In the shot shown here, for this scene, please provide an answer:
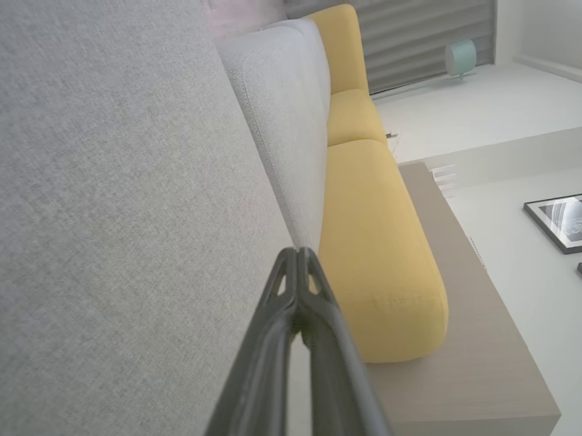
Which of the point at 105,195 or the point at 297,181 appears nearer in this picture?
the point at 105,195

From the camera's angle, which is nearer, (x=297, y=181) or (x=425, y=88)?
(x=297, y=181)

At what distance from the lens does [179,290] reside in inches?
7.48

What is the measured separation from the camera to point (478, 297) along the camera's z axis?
0.996 m

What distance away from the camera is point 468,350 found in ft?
2.830

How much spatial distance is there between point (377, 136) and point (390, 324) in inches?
47.72

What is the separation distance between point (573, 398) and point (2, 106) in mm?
1395

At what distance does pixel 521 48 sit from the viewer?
2.980 metres

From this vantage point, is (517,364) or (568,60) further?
(568,60)

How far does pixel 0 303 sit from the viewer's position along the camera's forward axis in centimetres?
10.3

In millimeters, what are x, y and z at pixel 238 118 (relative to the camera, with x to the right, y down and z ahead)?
(-63, -121, 365)

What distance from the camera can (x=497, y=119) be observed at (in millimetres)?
2026

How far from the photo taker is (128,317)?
15.2 cm

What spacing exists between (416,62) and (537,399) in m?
3.486

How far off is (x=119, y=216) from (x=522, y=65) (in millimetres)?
3964

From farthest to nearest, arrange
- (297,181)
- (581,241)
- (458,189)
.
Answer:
(458,189) → (581,241) → (297,181)

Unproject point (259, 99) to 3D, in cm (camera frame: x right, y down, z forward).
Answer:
(-5.9, -22.3, 56.4)

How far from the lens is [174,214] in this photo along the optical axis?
0.199 meters

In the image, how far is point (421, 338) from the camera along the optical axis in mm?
781

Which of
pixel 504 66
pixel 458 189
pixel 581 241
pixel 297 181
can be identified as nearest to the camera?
pixel 297 181

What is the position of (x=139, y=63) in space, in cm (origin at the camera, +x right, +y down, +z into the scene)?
(-9.9, -10.1, 19.6)

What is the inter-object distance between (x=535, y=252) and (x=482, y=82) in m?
2.152

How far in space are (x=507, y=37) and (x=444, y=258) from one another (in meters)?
3.120
